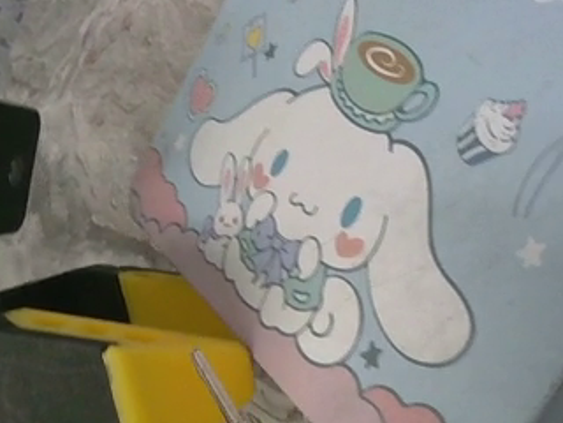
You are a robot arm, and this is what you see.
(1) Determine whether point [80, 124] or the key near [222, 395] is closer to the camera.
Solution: key near [222, 395]
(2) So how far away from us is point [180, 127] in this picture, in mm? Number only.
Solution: 245
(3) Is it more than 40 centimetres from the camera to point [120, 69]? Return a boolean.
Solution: True
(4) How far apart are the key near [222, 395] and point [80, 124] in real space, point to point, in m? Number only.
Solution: 0.373
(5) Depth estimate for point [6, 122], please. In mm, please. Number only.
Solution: 214
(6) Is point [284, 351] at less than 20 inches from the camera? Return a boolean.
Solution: True
